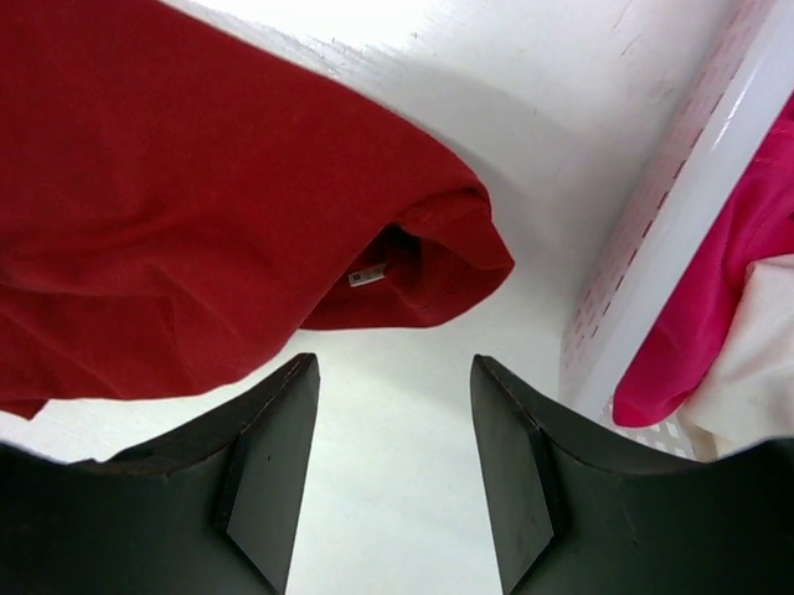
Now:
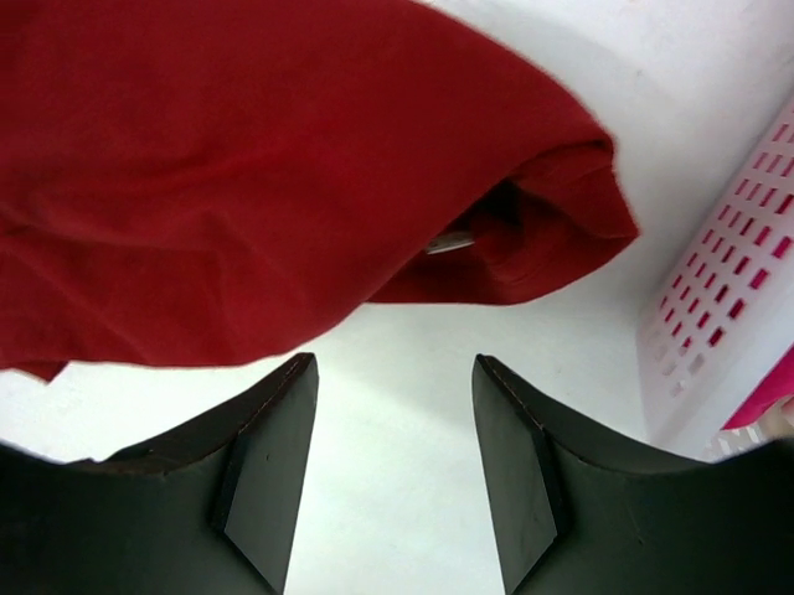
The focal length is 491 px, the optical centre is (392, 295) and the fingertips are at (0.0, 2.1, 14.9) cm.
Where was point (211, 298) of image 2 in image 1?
[168, 336]
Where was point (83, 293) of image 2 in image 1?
[55, 337]
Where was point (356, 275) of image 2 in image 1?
[279, 312]
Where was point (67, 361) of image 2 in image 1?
[46, 399]
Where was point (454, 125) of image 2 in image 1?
[345, 182]
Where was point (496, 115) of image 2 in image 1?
[379, 172]
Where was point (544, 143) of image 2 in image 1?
[418, 193]
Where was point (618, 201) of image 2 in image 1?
[493, 237]
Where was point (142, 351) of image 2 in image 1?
[112, 386]
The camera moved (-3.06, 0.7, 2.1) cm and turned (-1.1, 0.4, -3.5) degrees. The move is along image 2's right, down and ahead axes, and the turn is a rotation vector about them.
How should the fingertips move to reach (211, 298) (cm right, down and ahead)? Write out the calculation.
Match in image 1: (168, 336)
Lens distortion: small
Without the rotation = (168, 336) rotated by (1.1, -0.4, 3.5) degrees = (162, 313)
Shift in x = 162 − 211 = -49 px
Pixels from centre = 162 − 392 = -230 px
Depth = (focal length × move right − pixels from centre × move ahead) / shift = (491 × (-3.06) − (-230) × 2.1) / (-49) = (-1502.46 − (-483)) / (-49) = -1019.46 / (-49) = 20.8 cm
Right of the camera = (x − centre x) × depth / focal length = (211 − 392) × 20.8 / 491 = -7.7 cm
Down from the camera = (y − centre y) × depth / focal length = (298 − 295) × 20.8 / 491 = 0.1 cm
From the fingertips = (right, down, depth) − fingertips = (-7.7, 0.1, 20.8) − (0.0, 2.1, 14.9) = (-7.7, -2.0, 5.9) cm
Would closing now pinch that exact spot? no
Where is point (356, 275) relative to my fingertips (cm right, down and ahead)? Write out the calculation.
Match in image 1: (279, 312)
Lens distortion: small
Without the rotation = (279, 312) rotated by (1.1, -0.4, 3.5) degrees = (275, 296)
Shift in x = 275 − 356 = -81 px
Pixels from centre = 275 − 392 = -117 px
Depth = (focal length × move right − pixels from centre × move ahead) / shift = (491 × (-3.06) − (-117) × 2.1) / (-81) = (-1502.46 − (-245.7)) / (-81) = -1256.76 / (-81) = 15.5 cm
Right of the camera = (x − centre x) × depth / focal length = (356 − 392) × 15.5 / 491 = -1.1 cm
Down from the camera = (y − centre y) × depth / focal length = (275 − 295) × 15.5 / 491 = -0.6 cm
From the fingertips = (right, down, depth) − fingertips = (-1.1, -0.6, 15.5) − (0.0, 2.1, 14.9) = (-1.1, -2.7, 0.6) cm
Would closing now pinch that exact spot? no
